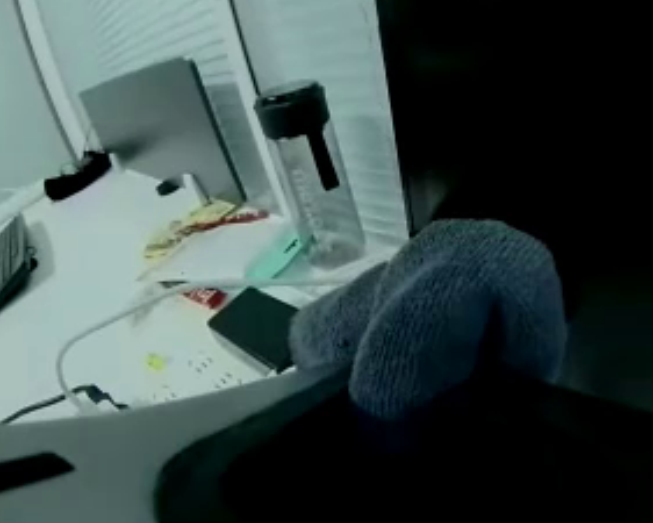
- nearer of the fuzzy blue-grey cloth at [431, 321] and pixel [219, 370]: The fuzzy blue-grey cloth at [431, 321]
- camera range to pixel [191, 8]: 42.7 centimetres
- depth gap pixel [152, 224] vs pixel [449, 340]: 57.1 centimetres
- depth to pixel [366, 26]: 28.5 centimetres
